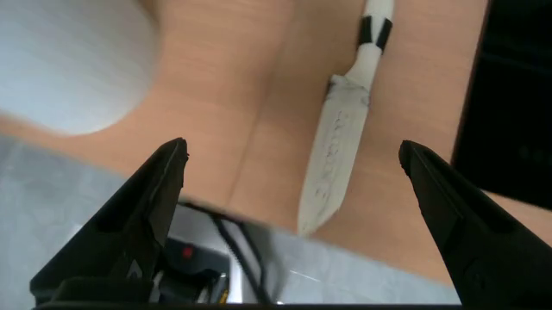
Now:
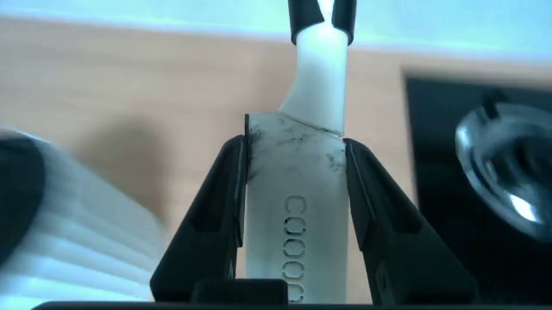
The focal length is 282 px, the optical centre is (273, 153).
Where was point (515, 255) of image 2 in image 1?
out of view
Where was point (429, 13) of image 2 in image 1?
out of view
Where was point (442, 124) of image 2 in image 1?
out of view
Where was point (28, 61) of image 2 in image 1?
out of view
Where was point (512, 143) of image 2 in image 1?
out of view
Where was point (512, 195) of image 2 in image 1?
out of view
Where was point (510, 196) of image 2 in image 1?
out of view
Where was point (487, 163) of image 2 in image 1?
out of view
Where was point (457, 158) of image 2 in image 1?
out of view
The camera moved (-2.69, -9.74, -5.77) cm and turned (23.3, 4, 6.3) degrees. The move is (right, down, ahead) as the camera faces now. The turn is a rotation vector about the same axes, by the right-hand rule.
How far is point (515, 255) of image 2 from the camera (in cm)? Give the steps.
In image 1: out of view, so can't triangulate
Depth ≈ 38.4 cm
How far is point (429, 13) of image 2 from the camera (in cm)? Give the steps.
In image 1: out of view, so can't triangulate
Depth ≈ 54.3 cm
